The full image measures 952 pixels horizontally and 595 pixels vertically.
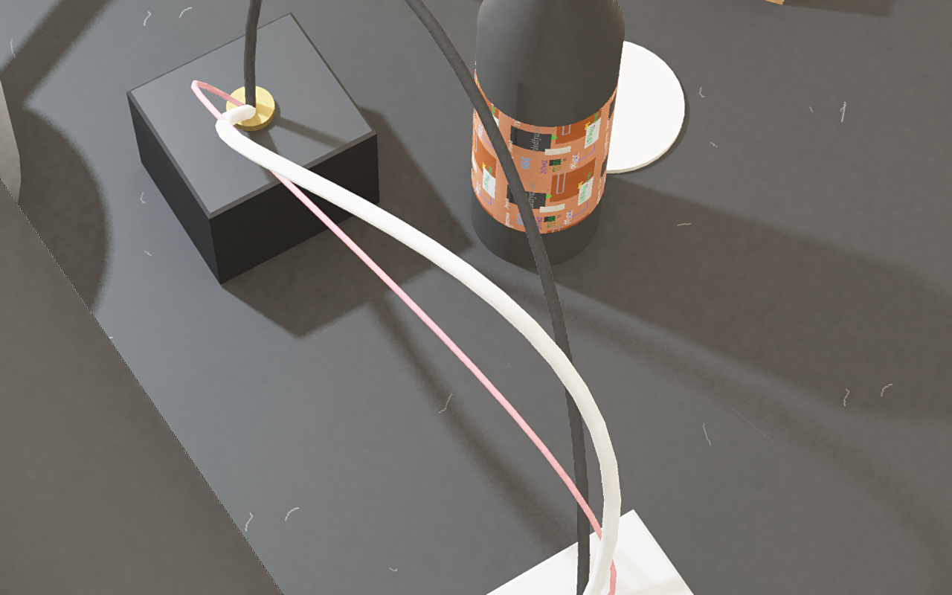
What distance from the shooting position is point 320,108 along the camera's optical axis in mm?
1245

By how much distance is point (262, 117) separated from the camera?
1.236 metres

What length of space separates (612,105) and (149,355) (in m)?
0.298

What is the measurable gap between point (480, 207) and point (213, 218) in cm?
15.5

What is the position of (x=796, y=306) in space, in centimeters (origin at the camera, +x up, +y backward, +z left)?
(-0.5, -128.1, -18.4)

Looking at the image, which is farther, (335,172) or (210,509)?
(335,172)

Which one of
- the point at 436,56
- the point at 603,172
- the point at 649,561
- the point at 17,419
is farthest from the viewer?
the point at 436,56

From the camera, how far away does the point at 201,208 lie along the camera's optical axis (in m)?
1.218

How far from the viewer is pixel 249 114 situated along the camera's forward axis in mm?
1222

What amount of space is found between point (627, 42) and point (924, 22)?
0.185 meters

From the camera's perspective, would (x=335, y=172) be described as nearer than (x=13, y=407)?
No

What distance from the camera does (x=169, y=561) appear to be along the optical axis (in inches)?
24.58

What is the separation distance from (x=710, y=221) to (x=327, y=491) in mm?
279

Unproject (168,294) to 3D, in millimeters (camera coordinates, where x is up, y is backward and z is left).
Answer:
(1, -1277, 175)

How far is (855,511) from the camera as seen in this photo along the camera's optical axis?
4.009 ft

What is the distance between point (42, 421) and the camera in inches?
24.40

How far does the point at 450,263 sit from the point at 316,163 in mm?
280

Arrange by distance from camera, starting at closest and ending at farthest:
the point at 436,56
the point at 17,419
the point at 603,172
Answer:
the point at 17,419, the point at 603,172, the point at 436,56

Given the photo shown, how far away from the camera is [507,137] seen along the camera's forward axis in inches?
46.38

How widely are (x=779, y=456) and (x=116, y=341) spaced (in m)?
0.377

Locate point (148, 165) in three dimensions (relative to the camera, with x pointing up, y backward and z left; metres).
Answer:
(0.077, -1.299, 0.190)

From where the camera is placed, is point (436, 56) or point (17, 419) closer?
point (17, 419)

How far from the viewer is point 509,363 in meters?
1.260
